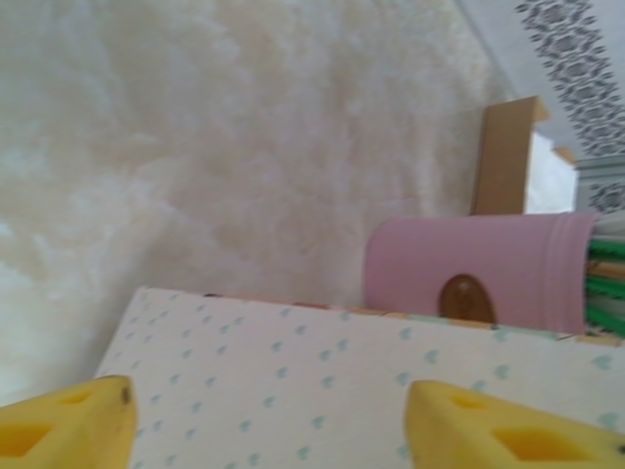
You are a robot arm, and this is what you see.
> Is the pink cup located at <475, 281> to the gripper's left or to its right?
right
